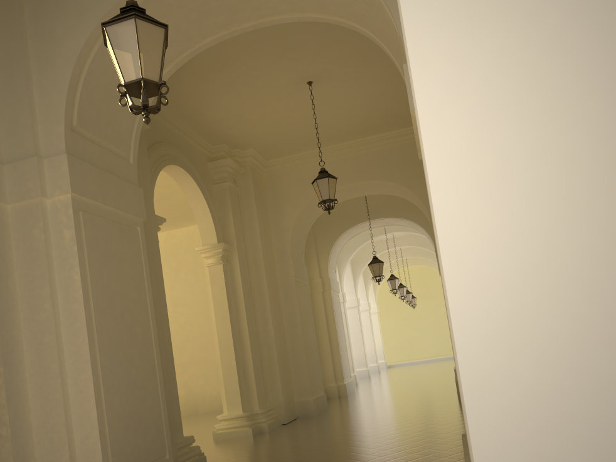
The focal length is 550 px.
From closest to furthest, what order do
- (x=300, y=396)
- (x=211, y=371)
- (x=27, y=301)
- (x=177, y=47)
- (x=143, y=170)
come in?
1. (x=27, y=301)
2. (x=177, y=47)
3. (x=143, y=170)
4. (x=300, y=396)
5. (x=211, y=371)

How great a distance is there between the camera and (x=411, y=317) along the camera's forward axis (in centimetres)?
3903

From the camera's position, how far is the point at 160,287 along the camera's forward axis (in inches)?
348

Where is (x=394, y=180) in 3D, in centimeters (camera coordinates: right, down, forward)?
(211, -121, 1381)

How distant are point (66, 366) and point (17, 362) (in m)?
0.47

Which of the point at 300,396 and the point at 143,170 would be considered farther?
the point at 300,396

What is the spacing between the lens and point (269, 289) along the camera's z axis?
13236 mm

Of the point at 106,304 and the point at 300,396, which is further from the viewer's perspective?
the point at 300,396

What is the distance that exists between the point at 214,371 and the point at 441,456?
43.4 feet

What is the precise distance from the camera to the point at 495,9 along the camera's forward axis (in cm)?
46

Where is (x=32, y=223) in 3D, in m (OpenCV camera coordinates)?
(-2.88, -0.07, 5.87)

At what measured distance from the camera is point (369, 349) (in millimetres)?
30234

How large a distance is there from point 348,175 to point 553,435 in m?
13.8

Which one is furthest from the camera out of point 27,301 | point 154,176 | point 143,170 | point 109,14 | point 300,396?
point 300,396

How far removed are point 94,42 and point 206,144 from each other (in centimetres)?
646

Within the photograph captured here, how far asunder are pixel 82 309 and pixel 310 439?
18.2 ft

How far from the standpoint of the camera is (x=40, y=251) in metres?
5.79

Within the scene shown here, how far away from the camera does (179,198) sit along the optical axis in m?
16.8

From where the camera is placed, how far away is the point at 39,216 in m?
5.86

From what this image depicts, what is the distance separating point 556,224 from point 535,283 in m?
0.05

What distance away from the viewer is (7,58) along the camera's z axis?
6.29 m

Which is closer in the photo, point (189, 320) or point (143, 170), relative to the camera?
point (143, 170)

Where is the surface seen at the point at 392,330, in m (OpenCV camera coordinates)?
(6.17, 7.16, 39.19)
